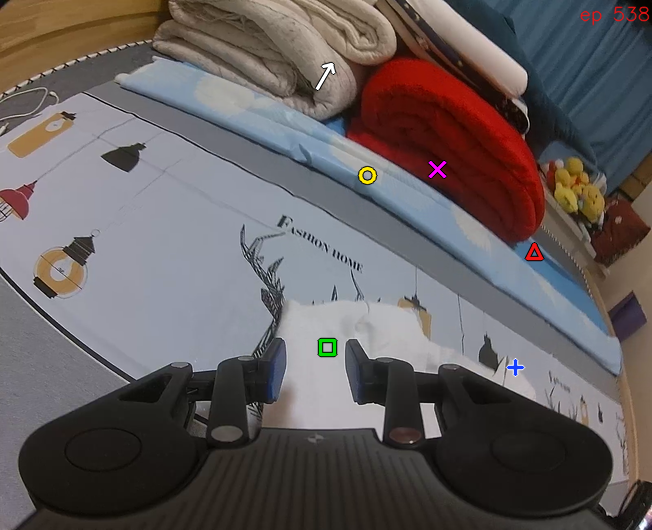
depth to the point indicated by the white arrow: 51 cm
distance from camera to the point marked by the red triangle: 84 cm
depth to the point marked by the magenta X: 64 cm
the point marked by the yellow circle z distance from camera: 52 cm
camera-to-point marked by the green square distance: 29 cm
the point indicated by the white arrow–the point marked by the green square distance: 53 cm
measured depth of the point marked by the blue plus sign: 44 cm
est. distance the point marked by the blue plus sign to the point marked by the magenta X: 45 cm
